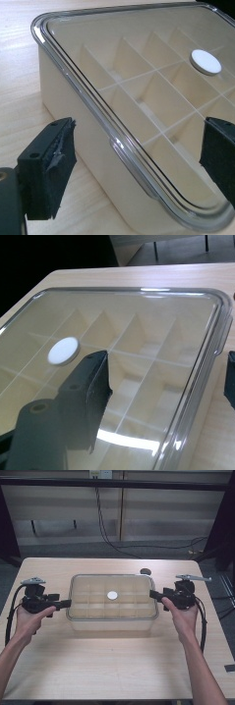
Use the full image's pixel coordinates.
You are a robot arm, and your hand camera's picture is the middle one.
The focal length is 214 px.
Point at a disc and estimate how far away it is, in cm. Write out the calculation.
Location: (63, 350)
Opposite edges: (51, 363), (76, 338)
Span in pixels = √((76 − 51)² + (363 − 338)²) = 35 px
Actual span ≈ 3.5 cm
Depth = focal length × actual span ÷ span in pixels = 214 × 3.5 ÷ 35 = 21.4 cm
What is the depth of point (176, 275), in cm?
38.9
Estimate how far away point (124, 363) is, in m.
0.250
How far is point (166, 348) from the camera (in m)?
0.236
